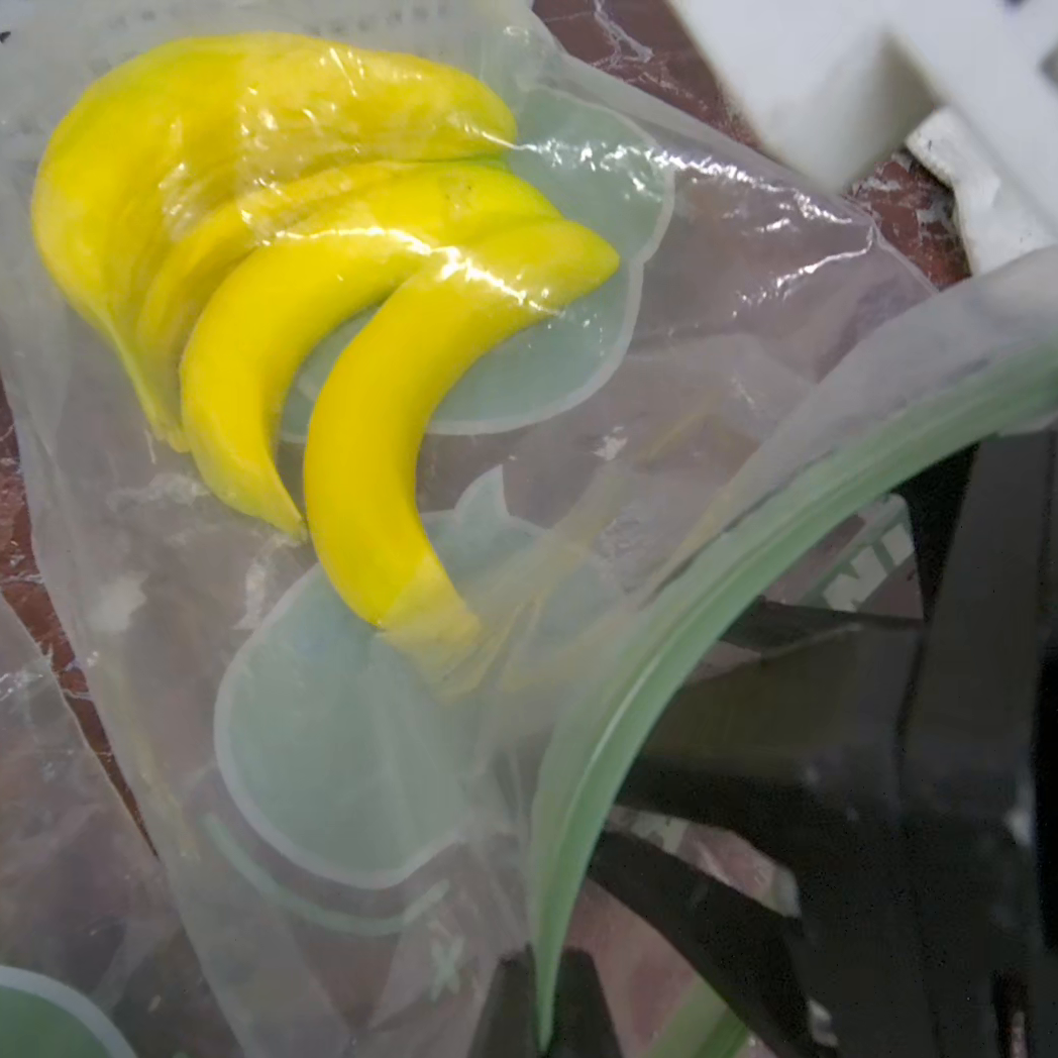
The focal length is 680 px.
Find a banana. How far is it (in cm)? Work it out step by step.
Pixel: (332, 267)
Edges: (205, 481), (454, 166)
Span in the image = √((454 - 205)² + (481 - 166)²) = 402 px
True span ≈ 12.5 cm
Distance = focal length × true span / span in the image = 680 × 12.5 / 402 = 21.1 cm
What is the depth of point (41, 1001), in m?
0.14
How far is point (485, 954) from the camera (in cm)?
16.1
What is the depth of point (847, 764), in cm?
6.0
